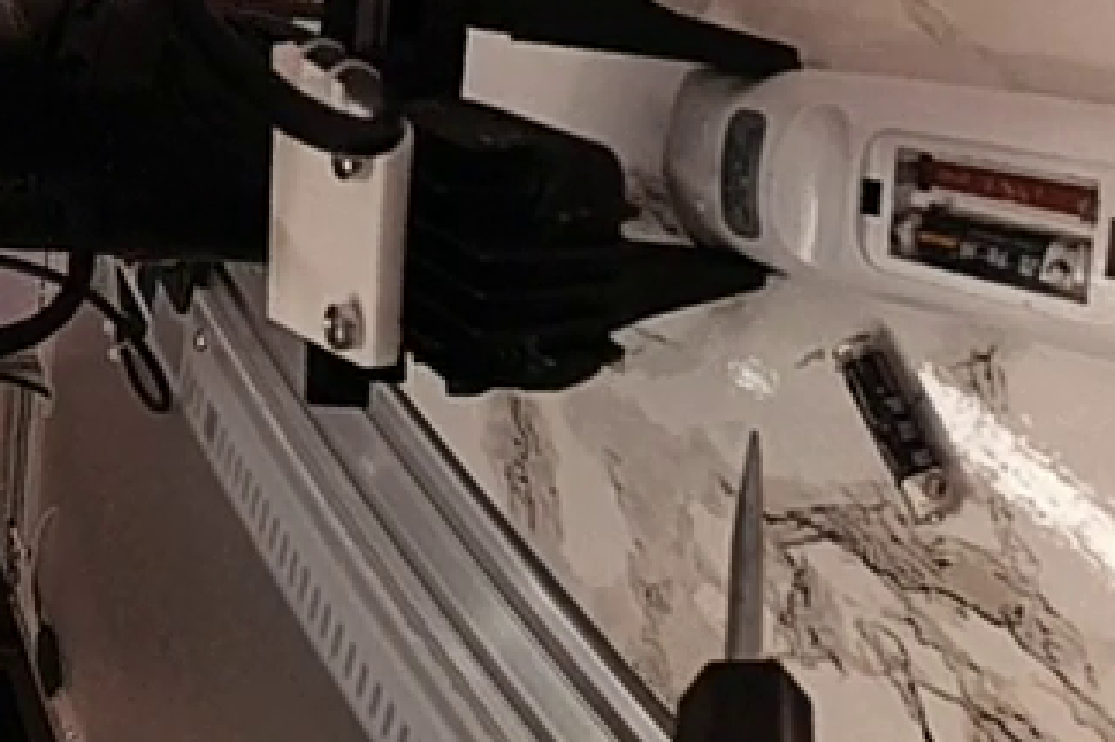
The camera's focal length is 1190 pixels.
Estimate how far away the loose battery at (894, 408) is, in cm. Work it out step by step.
True span ≈ 4.2 cm
Edge pixels: (858, 336), (946, 512)
Span in pixels = √((946 - 858)² + (512 - 336)²) = 197 px
Distance from the camera = focal length · true span / span in pixels = 1190 · 4.2 / 197 = 25.4 cm
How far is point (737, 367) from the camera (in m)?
0.29
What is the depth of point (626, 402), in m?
0.32
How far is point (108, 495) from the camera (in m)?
0.66
